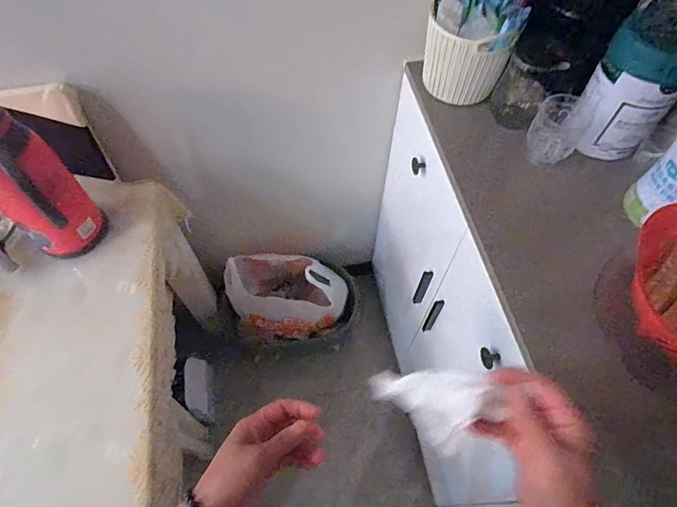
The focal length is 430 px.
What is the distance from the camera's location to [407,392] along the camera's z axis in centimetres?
41.7

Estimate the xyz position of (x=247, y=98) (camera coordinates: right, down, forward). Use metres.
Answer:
(-0.251, -0.424, 1.185)

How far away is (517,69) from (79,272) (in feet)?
2.926

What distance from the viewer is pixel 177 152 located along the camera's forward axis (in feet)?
3.671

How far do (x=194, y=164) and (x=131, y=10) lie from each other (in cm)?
41.5

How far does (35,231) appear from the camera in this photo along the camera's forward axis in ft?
2.591

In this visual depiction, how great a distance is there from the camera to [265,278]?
4.687ft

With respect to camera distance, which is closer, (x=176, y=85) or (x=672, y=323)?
(x=672, y=323)

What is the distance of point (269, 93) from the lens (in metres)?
1.221

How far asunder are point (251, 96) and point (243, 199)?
1.044 feet

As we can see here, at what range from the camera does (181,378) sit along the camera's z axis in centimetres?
128.5

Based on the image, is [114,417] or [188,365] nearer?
[114,417]

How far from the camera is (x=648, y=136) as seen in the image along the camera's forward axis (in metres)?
0.718

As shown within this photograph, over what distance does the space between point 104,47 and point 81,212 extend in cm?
32.4

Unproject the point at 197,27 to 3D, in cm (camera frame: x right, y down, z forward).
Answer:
(-32.4, -51.6, 99.1)

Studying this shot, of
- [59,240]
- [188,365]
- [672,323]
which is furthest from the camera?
[188,365]

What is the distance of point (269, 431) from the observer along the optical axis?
43.0cm

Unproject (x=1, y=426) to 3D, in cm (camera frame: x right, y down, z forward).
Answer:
(-55.0, 28.3, 67.3)

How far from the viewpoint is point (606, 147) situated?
744 mm

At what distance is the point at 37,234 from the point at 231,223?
24.40 inches

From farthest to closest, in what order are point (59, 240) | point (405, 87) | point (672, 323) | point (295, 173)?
point (295, 173), point (405, 87), point (59, 240), point (672, 323)

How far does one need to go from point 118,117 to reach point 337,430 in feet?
2.768
